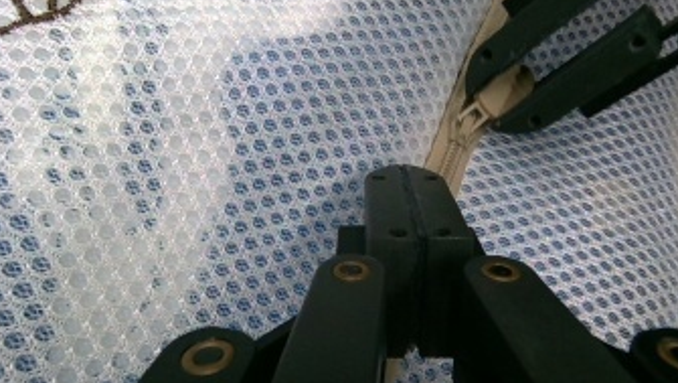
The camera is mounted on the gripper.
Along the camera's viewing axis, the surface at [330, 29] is 11.7 cm out.
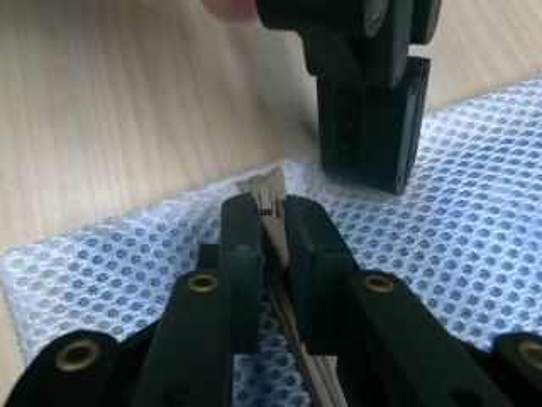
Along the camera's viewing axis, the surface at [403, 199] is 12.1 cm out.
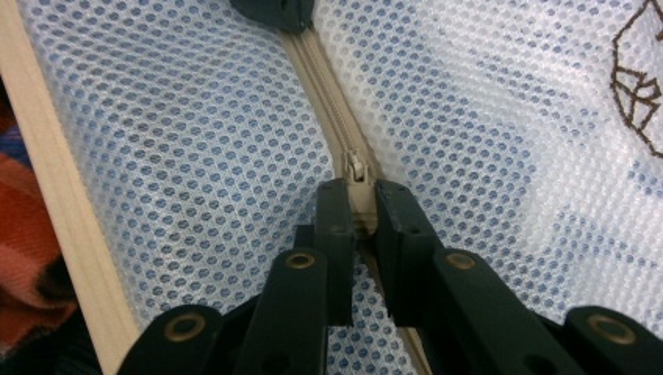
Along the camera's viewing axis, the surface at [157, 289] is 10.2 cm out.
